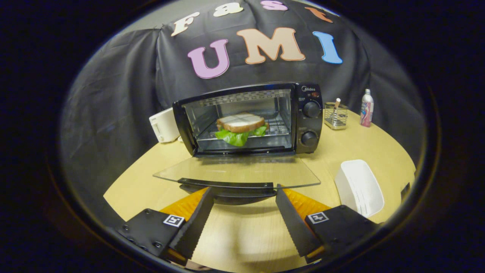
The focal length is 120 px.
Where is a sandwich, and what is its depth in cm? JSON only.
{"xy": [241, 125], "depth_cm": 26.9}
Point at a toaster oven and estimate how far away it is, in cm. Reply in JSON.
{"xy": [288, 140], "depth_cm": 29.6}
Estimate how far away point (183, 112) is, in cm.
27.1
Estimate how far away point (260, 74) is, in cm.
60.2
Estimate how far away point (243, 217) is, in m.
0.162
